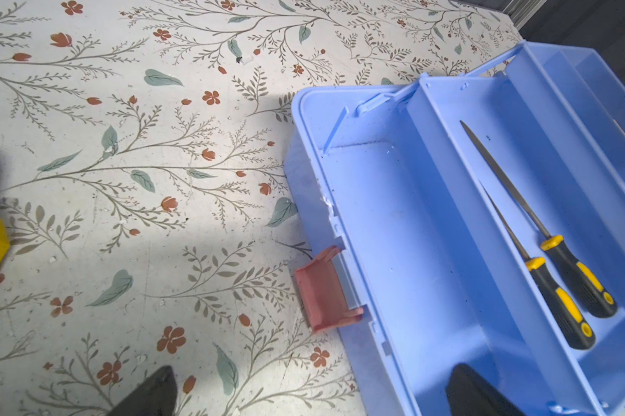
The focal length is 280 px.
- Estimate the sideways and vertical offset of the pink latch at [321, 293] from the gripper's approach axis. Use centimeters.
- Right 0.9 centimeters, down 4.8 centimeters
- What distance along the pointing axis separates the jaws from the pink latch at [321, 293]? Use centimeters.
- Approximately 10.0 centimeters
